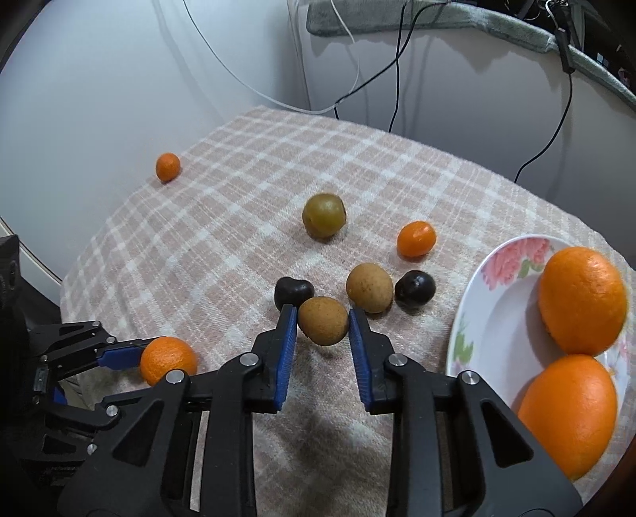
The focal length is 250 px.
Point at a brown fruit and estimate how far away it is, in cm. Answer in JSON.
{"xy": [323, 318], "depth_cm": 11.1}
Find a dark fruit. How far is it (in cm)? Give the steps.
Pixel: (292, 291)
Edge pixels: (274, 294), (314, 288)
Size in pixels = √((314 - 274)² + (294 - 288)²) = 40 px
Physical size ≈ 2.5 cm
Distance = focal length · physical size / size in pixels = 250 · 2.5 / 40 = 15.6 cm
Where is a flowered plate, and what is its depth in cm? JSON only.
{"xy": [500, 338], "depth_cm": 11.4}
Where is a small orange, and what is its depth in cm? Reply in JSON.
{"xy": [166, 354], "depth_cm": 11.0}
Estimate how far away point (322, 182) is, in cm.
22.5
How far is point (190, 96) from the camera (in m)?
0.293
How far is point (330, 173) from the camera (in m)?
0.232
